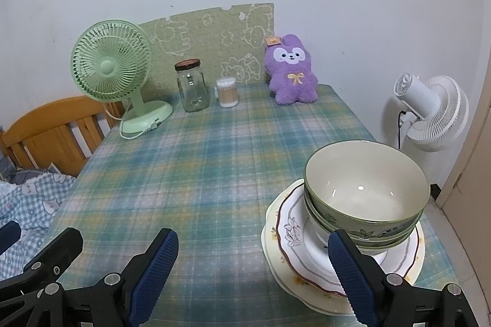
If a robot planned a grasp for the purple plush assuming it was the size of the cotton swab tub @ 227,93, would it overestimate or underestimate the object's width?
underestimate

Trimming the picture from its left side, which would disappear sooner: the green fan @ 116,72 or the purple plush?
the green fan

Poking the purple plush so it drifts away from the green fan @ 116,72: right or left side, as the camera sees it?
left

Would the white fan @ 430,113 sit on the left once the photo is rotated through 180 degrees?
yes

